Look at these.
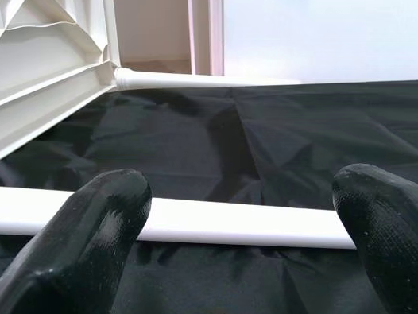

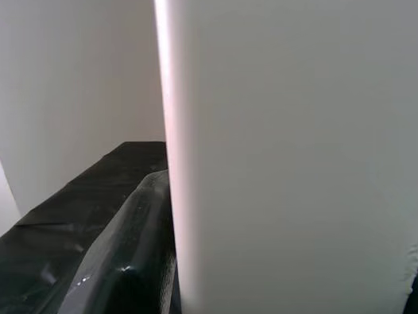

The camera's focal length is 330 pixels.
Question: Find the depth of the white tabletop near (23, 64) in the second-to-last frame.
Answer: From the lens, the white tabletop near (23, 64) in the second-to-last frame is about 41.4 centimeters away.

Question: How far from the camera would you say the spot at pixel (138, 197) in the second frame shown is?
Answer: The distance between the lens and the spot at pixel (138, 197) in the second frame shown is 7.1 centimeters.

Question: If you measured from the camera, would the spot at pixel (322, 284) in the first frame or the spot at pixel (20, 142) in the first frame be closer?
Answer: In the comparison between the spot at pixel (322, 284) in the first frame and the spot at pixel (20, 142) in the first frame, the closer to the camera is the spot at pixel (322, 284) in the first frame.

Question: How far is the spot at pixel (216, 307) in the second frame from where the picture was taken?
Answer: The depth at the spot at pixel (216, 307) in the second frame is 6.2 centimeters.

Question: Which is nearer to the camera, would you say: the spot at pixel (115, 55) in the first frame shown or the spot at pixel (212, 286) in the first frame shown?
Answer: Comparing the spot at pixel (115, 55) in the first frame shown and the spot at pixel (212, 286) in the first frame shown, the smaller distance from the camera belongs to the spot at pixel (212, 286) in the first frame shown.

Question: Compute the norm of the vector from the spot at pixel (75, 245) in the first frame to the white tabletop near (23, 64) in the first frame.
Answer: The actual distance between the spot at pixel (75, 245) in the first frame and the white tabletop near (23, 64) in the first frame is close to 43.0 centimeters.

